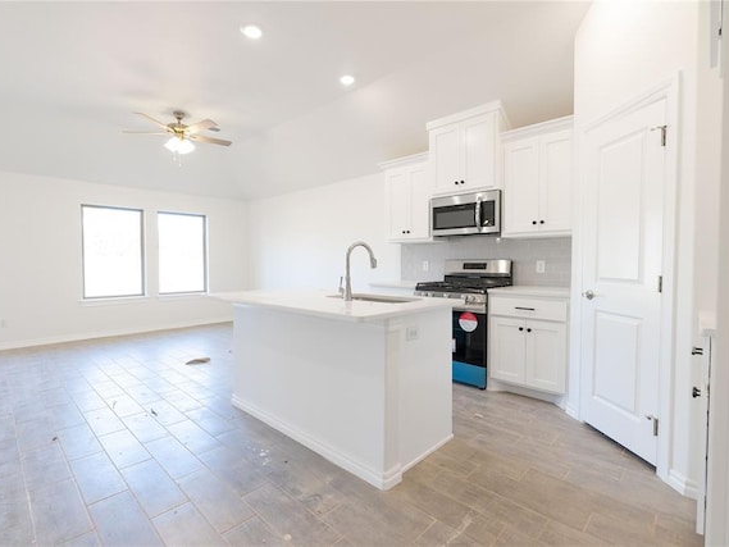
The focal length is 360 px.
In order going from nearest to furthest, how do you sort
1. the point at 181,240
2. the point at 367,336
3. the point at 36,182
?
1. the point at 367,336
2. the point at 36,182
3. the point at 181,240

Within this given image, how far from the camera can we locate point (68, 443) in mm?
2381

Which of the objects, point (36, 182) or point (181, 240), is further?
point (181, 240)

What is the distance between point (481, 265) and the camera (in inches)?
159

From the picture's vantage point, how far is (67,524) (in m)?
1.66

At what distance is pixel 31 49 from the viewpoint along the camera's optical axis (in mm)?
2886

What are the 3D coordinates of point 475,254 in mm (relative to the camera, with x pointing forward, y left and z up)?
(4140, -1262, 218)

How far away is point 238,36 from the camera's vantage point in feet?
9.28

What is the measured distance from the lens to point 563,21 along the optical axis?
2.73 m

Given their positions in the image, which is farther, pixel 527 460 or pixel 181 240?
pixel 181 240

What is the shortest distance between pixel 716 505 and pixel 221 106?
466cm

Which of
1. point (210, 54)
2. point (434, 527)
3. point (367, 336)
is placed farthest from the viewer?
point (210, 54)

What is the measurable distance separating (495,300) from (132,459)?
9.96 ft

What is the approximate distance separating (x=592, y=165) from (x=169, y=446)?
3.52 metres

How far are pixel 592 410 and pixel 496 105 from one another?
106 inches

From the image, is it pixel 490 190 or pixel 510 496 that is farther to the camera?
pixel 490 190

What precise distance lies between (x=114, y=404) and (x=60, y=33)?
301 centimetres

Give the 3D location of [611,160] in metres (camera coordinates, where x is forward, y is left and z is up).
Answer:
(2.46, -1.65, 0.75)

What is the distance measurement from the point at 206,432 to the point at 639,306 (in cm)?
297

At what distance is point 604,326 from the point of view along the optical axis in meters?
2.53

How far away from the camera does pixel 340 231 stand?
5772 millimetres

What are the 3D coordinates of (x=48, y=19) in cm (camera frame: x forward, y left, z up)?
(258, 233, 187)

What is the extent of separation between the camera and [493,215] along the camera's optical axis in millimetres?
3490
